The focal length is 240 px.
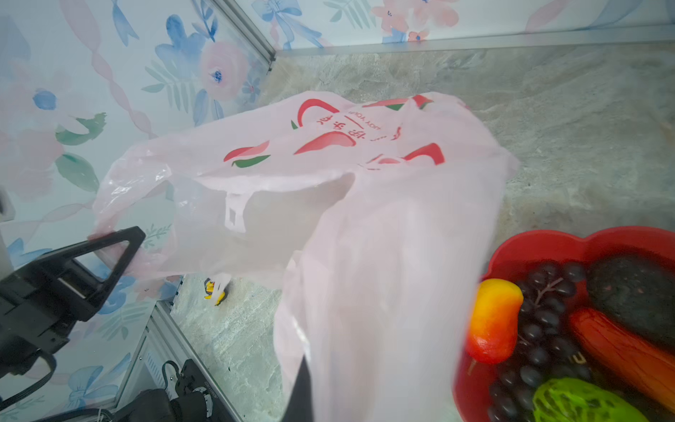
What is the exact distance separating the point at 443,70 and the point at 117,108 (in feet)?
2.043

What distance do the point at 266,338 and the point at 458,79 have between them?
0.535 metres

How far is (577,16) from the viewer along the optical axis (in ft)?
1.135

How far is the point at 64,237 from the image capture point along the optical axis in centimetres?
44.1

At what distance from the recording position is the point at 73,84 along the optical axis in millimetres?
401

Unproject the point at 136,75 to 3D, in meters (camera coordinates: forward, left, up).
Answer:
(0.471, 0.416, 0.262)

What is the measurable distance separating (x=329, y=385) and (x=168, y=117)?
66.2 centimetres

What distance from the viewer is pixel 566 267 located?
0.870 ft

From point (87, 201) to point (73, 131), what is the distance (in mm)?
128

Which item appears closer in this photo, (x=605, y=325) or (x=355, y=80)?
(x=605, y=325)

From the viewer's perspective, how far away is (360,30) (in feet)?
1.640

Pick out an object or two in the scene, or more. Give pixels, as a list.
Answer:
- film (331, 182)

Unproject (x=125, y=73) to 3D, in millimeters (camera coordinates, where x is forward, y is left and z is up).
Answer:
(457, 427, 260)

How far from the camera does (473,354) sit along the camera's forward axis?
258mm

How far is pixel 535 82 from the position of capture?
0.349 metres

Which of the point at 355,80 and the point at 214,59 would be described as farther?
the point at 214,59

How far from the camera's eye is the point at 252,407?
1.394 ft

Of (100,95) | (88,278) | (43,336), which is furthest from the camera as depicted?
(100,95)
